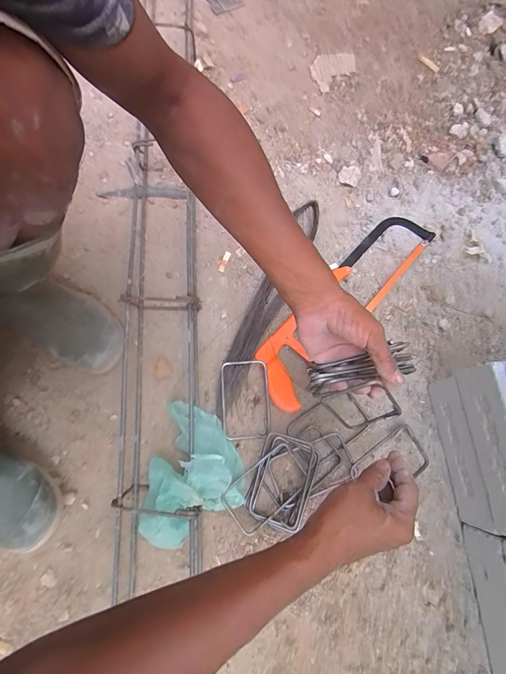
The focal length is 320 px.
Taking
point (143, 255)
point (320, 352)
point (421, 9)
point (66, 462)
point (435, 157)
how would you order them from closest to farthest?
point (320, 352) < point (66, 462) < point (143, 255) < point (435, 157) < point (421, 9)

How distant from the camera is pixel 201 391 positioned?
0.504m

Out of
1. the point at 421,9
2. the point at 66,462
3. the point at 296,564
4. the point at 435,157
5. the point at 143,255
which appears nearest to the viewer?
the point at 296,564

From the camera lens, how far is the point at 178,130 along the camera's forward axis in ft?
0.948

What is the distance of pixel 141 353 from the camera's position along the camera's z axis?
0.517m

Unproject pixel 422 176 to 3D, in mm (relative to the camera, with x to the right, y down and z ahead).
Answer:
(331, -313, 622)

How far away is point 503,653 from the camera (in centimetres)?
38.1

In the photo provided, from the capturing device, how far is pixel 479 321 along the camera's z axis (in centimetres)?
54.2

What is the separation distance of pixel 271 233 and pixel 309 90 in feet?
1.813

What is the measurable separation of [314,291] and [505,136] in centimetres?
61.7

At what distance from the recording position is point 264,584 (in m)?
0.255

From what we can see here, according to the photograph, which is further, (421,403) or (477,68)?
(477,68)

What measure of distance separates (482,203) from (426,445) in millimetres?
465

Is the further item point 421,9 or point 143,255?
point 421,9

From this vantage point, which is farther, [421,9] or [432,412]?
[421,9]

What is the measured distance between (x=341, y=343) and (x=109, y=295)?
393mm

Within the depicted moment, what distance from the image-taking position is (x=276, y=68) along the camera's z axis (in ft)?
2.321

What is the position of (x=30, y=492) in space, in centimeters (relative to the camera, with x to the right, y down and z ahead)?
(-29.4, 20.5, 42.2)

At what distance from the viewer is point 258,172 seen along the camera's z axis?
0.986 feet

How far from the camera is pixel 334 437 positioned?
1.565 ft

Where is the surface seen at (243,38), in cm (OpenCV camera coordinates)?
(-2.1, -67.6, 72.1)

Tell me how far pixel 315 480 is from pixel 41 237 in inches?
17.82

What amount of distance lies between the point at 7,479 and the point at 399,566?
1.751 feet
